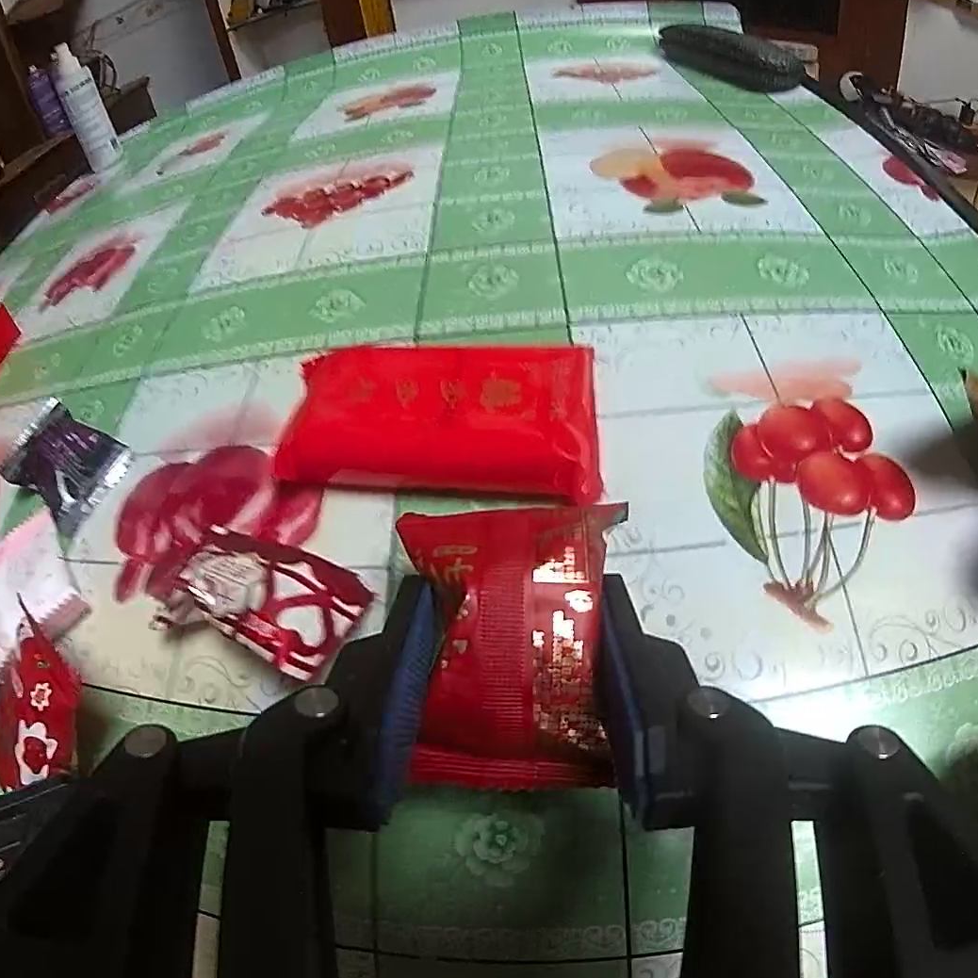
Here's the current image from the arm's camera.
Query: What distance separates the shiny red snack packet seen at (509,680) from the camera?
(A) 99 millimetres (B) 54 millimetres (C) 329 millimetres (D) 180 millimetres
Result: (A)
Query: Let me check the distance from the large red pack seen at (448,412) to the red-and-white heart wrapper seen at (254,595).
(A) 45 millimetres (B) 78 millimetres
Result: (B)
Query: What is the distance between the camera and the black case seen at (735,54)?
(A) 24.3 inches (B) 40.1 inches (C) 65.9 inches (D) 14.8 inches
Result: (D)
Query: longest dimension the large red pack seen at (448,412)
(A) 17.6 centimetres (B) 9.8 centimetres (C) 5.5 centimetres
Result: (B)
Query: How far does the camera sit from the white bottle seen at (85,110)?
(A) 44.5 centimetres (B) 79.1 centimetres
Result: (A)
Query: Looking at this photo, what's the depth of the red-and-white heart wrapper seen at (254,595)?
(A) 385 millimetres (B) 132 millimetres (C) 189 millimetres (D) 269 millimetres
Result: (B)
